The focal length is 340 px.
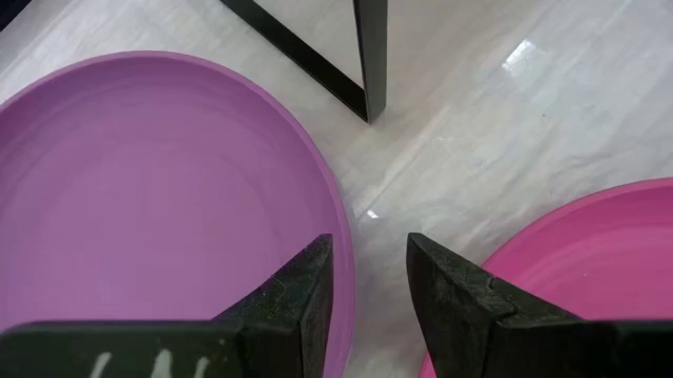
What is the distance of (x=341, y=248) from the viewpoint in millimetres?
170

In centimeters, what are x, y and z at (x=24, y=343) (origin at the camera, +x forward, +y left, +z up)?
(3.5, 3.2, -1.6)

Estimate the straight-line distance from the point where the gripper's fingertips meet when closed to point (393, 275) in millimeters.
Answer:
63

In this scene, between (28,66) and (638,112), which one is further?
(28,66)

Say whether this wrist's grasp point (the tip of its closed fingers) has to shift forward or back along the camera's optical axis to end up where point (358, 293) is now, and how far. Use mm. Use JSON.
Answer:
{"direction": "forward", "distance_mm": 58}

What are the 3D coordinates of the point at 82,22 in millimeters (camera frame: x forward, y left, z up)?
(222, 169, 112)

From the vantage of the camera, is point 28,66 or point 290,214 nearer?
point 290,214

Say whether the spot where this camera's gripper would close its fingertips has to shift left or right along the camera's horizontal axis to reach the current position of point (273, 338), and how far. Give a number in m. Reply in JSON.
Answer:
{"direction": "left", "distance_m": 0.019}

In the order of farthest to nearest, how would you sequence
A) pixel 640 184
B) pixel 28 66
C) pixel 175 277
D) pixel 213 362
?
pixel 28 66, pixel 175 277, pixel 640 184, pixel 213 362

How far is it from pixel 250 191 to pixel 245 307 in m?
0.127

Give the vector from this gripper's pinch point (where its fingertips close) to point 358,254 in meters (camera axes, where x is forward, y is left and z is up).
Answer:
(0.061, 0.001, -0.012)

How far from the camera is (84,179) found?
0.205 meters

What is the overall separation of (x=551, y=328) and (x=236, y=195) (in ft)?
0.542

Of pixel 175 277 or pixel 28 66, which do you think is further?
pixel 28 66

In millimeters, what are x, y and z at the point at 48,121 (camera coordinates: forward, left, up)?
(205, 177, 43)

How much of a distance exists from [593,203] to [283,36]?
0.599ft

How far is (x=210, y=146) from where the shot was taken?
0.630 ft

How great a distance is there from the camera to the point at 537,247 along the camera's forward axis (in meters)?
0.153

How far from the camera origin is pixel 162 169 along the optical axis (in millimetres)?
197

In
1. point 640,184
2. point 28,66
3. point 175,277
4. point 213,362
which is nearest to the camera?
point 213,362

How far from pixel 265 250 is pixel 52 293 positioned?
132mm

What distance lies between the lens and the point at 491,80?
0.179 metres

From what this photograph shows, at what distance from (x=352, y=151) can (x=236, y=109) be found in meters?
0.069

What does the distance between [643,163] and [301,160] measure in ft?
0.546

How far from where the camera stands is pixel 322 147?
184 mm

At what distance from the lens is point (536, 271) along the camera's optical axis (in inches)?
6.07

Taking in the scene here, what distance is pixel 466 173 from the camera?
0.172 meters
